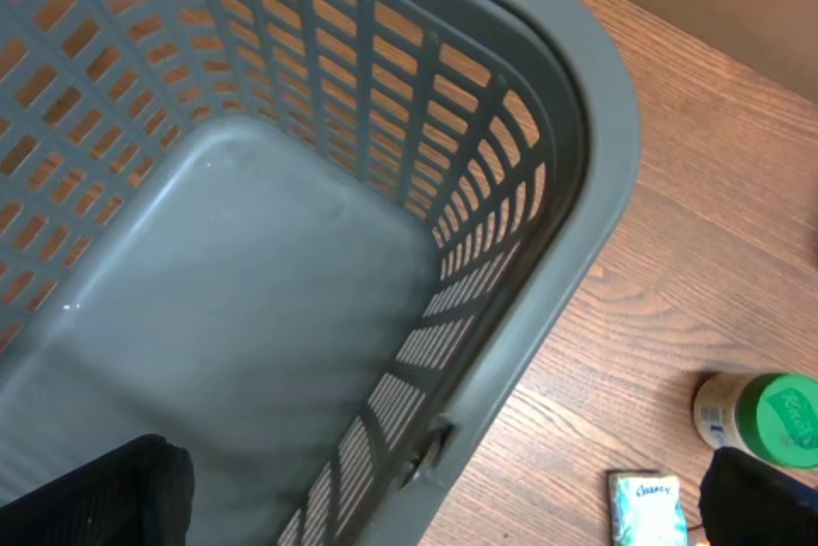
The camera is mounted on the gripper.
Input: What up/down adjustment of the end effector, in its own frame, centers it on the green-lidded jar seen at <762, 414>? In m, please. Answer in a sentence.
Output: In the gripper's own frame, the vertical correction needed to align with the green-lidded jar seen at <762, 414> is 0.185 m down.
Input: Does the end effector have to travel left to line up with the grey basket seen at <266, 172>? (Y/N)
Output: Y.
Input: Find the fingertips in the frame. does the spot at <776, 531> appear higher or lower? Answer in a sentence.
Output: In the frame, the spot at <776, 531> appears lower than the fingertips.
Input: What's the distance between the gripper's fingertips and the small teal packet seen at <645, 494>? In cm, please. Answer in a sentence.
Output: The gap from the gripper tips to the small teal packet seen at <645, 494> is around 38.6 cm.
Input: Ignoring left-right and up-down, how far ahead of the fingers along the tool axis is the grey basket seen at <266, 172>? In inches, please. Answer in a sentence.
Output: The fingertips would come level with the grey basket seen at <266, 172> after a forward move of 14.0 in.
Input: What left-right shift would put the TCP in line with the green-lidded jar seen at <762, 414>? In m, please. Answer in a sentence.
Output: The left/right displacement of the green-lidded jar seen at <762, 414> relative to the tool tip is 0.225 m right.
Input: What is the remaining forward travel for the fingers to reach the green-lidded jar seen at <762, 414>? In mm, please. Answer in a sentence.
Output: The approach-axis offset between the TCP and the green-lidded jar seen at <762, 414> is 230 mm.
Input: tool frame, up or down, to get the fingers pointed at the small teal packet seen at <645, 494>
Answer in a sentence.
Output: To aim directly at the small teal packet seen at <645, 494>, the end effector must shift, in its own frame, down.
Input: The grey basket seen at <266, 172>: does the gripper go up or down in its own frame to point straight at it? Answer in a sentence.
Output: In gripper coordinates, pointing straight at the grey basket seen at <266, 172> requires the gripper to move down.
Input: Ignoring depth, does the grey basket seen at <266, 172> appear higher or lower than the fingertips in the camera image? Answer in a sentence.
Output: The grey basket seen at <266, 172> is higher in the camera image.
